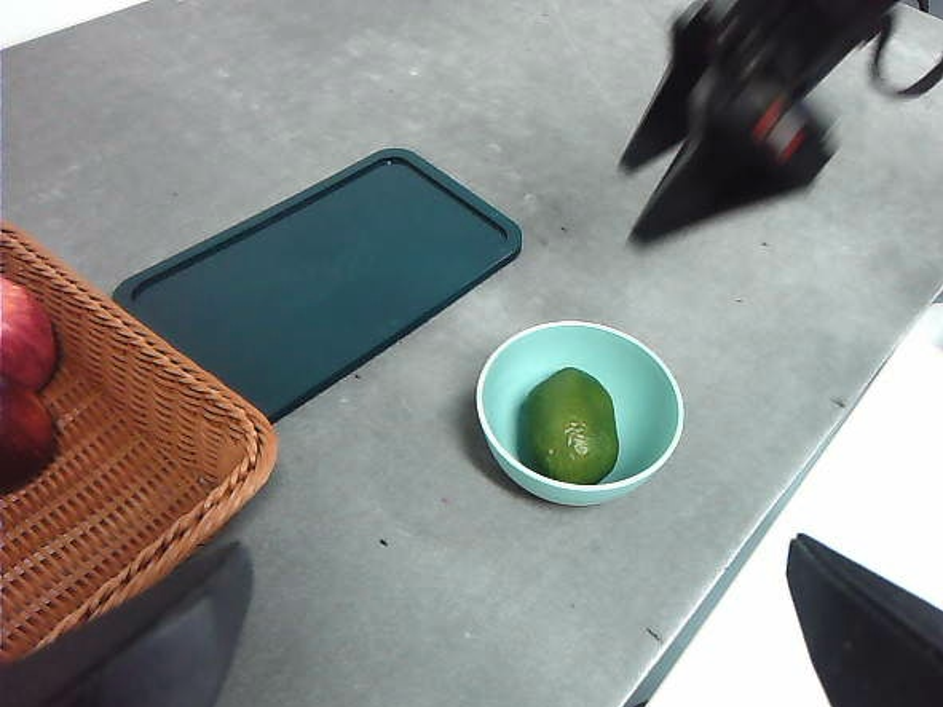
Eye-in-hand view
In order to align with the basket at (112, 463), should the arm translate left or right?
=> left
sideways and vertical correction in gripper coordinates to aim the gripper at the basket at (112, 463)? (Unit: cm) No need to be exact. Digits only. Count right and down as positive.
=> (-24, +12)
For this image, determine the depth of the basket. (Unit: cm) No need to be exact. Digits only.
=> 42
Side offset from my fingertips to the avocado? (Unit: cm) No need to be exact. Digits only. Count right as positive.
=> +3
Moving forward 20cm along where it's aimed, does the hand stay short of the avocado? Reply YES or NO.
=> YES
